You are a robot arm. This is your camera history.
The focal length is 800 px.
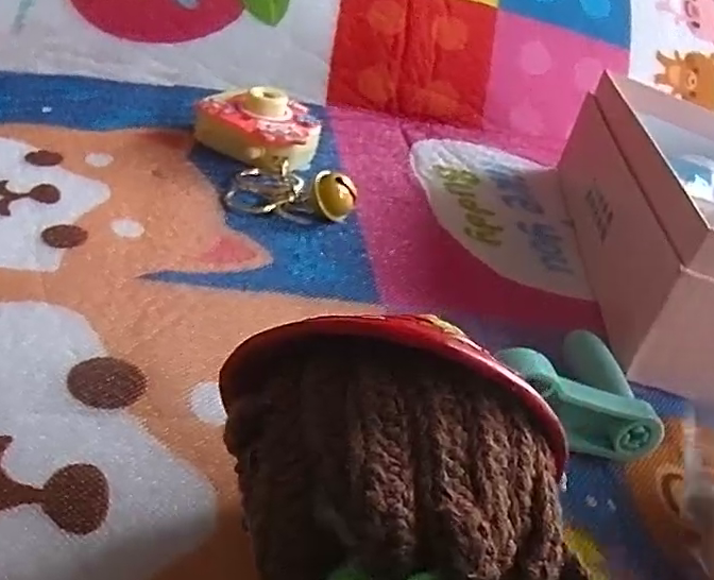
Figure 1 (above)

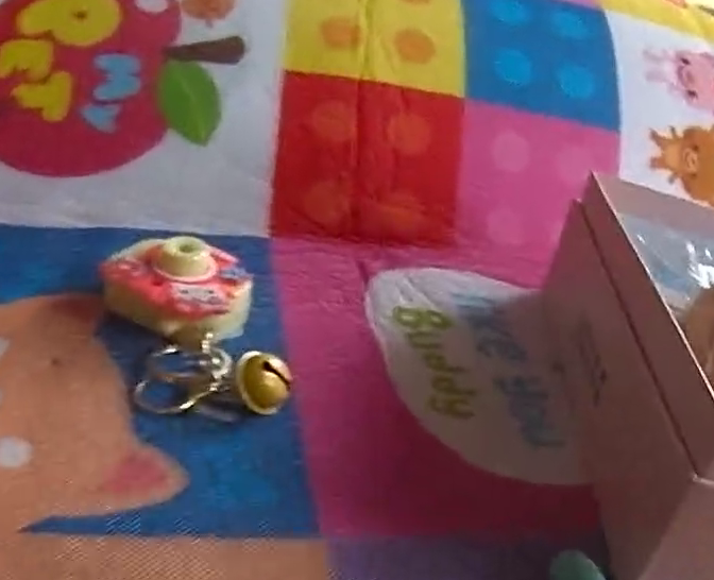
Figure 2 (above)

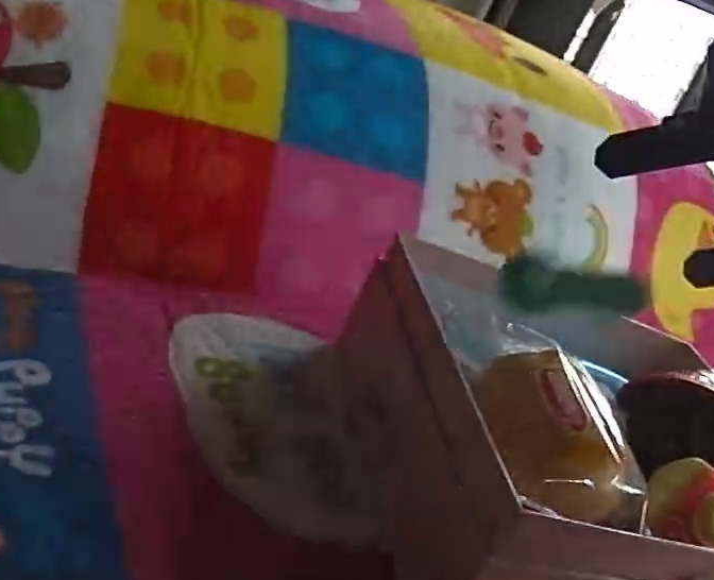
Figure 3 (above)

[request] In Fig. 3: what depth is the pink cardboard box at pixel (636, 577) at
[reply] 23.0cm
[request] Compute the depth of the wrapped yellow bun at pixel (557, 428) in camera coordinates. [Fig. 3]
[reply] 25.2cm
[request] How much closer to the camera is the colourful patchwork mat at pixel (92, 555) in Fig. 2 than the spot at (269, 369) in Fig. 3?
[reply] 15.6cm
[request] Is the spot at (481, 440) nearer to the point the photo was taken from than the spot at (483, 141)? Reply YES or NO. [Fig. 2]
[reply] YES
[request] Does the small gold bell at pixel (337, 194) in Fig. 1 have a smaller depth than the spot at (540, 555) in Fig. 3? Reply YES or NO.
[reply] NO
